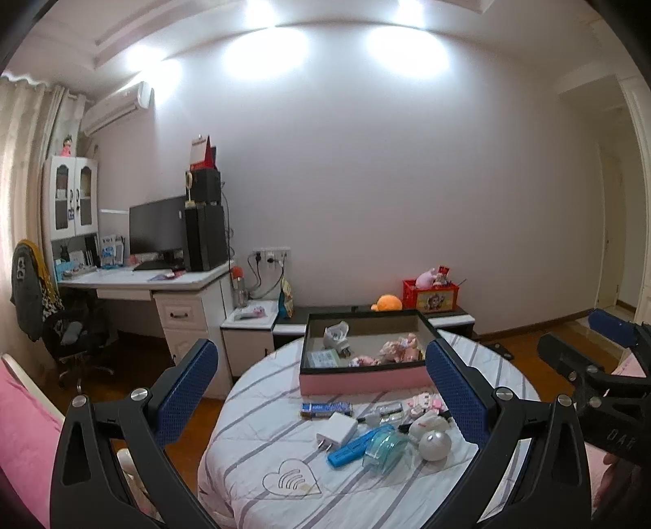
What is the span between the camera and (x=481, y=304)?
5.246 feet

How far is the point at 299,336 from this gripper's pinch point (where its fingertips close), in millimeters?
1193

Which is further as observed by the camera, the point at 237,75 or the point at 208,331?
the point at 237,75

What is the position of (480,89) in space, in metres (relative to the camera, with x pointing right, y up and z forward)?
(1.254, 1.381, 1.265)

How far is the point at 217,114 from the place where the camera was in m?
1.388

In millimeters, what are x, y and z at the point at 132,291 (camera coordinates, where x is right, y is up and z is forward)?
(-1015, -129, 1080)

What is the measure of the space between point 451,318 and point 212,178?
5.238 ft

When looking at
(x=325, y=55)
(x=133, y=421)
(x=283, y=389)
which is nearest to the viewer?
(x=133, y=421)

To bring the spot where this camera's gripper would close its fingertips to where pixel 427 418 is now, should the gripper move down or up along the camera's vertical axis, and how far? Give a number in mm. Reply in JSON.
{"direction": "down", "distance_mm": 162}

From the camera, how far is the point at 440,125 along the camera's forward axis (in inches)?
53.56

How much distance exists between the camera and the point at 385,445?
0.225 meters

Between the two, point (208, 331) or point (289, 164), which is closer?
point (208, 331)

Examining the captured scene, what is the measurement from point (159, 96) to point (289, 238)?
163.1 centimetres

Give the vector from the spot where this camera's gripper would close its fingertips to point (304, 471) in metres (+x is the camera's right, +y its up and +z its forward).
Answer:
(-0.018, -0.212, 0.099)

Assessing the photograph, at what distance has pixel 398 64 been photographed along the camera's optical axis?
1272 mm

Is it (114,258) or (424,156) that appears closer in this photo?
(424,156)

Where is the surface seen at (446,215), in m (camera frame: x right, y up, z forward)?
(0.841, 0.348, 1.482)

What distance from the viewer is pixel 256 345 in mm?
1276

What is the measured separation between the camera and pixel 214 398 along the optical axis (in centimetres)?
122.6

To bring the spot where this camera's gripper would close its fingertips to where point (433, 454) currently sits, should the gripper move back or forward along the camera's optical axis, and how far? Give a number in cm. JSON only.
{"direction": "forward", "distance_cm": 7.9}

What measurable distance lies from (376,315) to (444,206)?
1.233m

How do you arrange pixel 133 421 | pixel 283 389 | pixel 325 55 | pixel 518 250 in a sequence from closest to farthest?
pixel 133 421
pixel 283 389
pixel 325 55
pixel 518 250

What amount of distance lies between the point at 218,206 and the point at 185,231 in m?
0.262

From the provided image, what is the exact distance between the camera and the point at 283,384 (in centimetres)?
41.3

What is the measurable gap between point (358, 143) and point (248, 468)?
1.600 metres

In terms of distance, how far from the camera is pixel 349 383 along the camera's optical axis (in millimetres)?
379

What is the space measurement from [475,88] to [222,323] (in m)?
2.430
